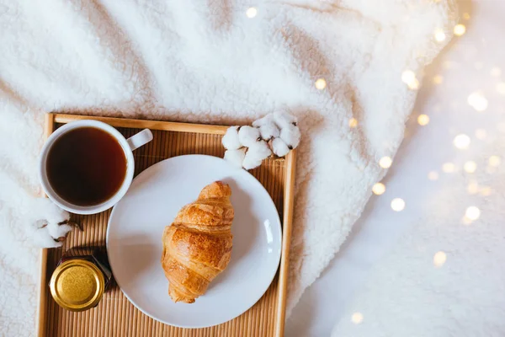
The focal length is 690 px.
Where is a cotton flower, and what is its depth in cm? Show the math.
Pixel: (48, 223)
Opposite edges: (39, 198), (56, 246)
Span in pixels = sqrt((56 - 39)**2 + (246 - 198)**2) = 51 px
Real span ~ 5.6 cm
Depth = focal length * real span / span in pixels = 690 * 5.6 / 51 = 75.8 cm
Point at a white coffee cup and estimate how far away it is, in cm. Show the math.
Pixel: (120, 141)
Opposite edges: (44, 191), (150, 131)
Span in pixels = sqrt((150 - 44)**2 + (191 - 131)**2) = 122 px
Real span ~ 13.1 cm
Depth = focal length * real span / span in pixels = 690 * 13.1 / 122 = 74.1 cm
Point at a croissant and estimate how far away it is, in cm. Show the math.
Pixel: (199, 243)
Opposite edges: (176, 302), (220, 182)
Span in pixels = sqrt((220 - 176)**2 + (302 - 182)**2) = 128 px
Real span ~ 13.9 cm
Depth = focal length * real span / span in pixels = 690 * 13.9 / 128 = 74.9 cm
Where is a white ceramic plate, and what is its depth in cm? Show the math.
Pixel: (161, 212)
Opposite edges: (108, 227), (279, 254)
Span in pixels = sqrt((279 - 108)**2 + (254 - 227)**2) = 173 px
Real span ~ 19.8 cm
Depth = focal length * real span / span in pixels = 690 * 19.8 / 173 = 79.0 cm
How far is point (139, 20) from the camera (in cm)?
81.1
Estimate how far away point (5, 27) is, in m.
0.802
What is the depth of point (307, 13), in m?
0.834
